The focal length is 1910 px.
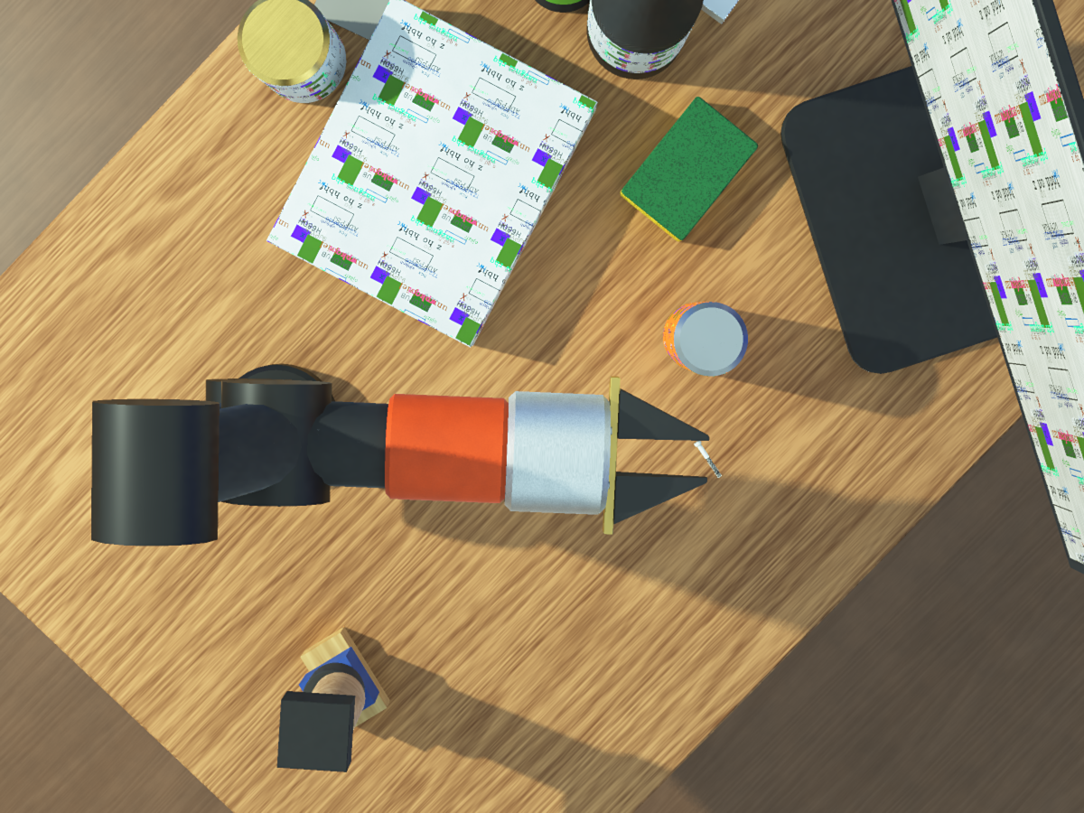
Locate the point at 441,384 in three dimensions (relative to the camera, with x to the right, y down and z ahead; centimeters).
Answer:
(-7.9, -1.7, 149.4)

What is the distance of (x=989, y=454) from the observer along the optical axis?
2.181m

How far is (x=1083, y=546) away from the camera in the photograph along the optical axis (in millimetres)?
1288

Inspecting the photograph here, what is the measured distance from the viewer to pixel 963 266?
1.479 m

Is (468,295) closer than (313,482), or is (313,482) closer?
(313,482)

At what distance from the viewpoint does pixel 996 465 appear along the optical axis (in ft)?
7.159

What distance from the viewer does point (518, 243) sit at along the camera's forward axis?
142.7cm

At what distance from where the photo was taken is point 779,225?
1487 mm

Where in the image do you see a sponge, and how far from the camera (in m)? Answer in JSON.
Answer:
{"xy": [688, 169], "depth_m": 1.450}

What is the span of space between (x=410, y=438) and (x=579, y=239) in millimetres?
373

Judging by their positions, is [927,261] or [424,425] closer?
[424,425]

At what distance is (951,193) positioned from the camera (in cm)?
138.1

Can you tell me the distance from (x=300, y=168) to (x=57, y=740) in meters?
0.985

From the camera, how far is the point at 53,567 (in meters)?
1.502

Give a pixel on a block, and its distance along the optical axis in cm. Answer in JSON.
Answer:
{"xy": [315, 731], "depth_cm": 129.2}

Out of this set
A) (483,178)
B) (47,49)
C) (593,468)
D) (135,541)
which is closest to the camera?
(135,541)

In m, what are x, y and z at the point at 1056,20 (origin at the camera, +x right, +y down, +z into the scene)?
(0.269, -0.202, 1.001)

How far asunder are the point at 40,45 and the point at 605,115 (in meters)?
0.933

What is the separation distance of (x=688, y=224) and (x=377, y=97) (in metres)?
0.253
